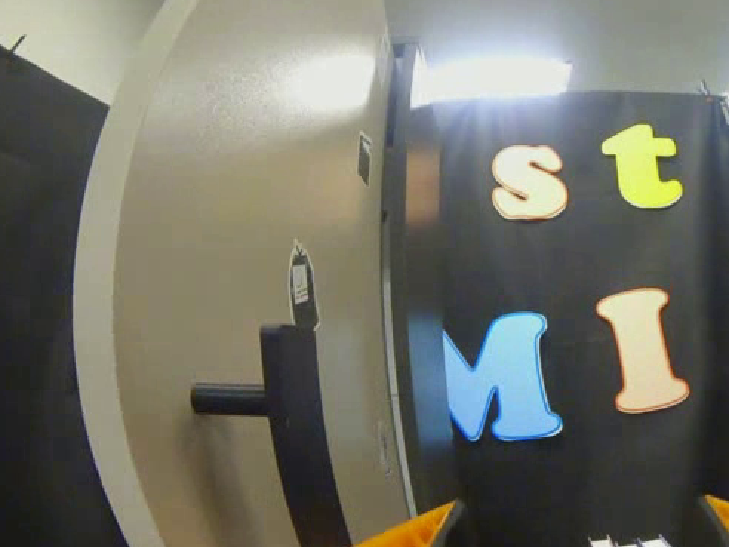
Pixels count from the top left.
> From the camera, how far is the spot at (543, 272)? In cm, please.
92.9
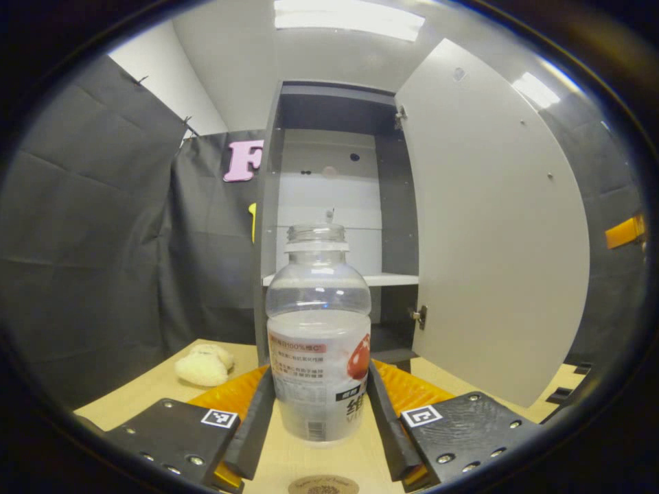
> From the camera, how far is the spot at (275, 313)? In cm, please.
10.6
